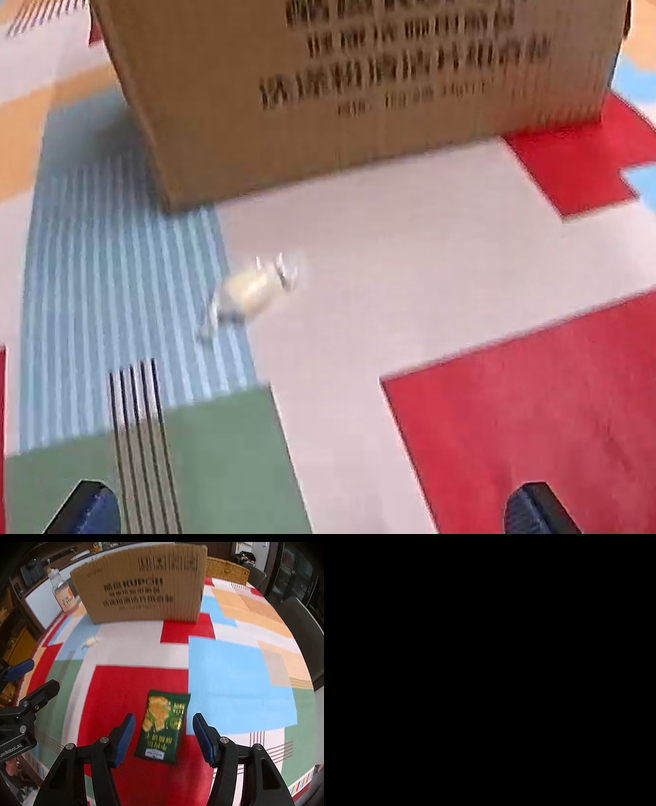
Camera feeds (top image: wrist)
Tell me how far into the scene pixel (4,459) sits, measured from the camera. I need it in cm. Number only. 19.6
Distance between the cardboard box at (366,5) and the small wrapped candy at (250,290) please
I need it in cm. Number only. 12.1
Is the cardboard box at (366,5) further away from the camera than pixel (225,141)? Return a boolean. false
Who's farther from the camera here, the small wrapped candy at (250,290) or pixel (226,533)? small wrapped candy at (250,290)
